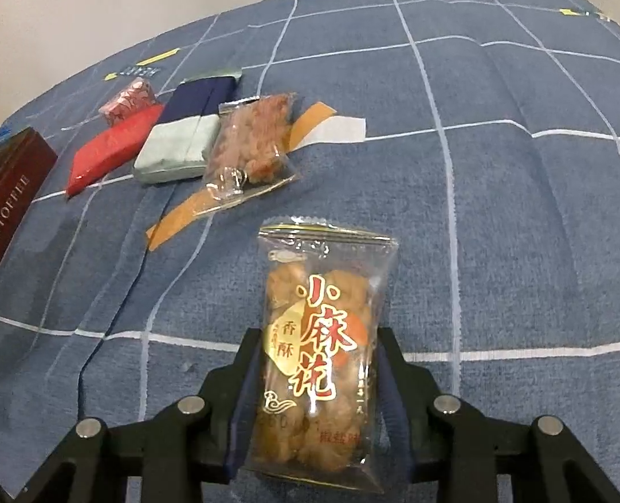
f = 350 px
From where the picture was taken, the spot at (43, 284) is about 198 mm away.
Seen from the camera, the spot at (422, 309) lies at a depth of 128 mm.
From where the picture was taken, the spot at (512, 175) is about 151 mm away.
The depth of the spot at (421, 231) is 147 mm.
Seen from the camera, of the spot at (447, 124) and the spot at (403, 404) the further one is the spot at (447, 124).
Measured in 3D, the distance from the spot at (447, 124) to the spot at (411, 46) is 114 mm.
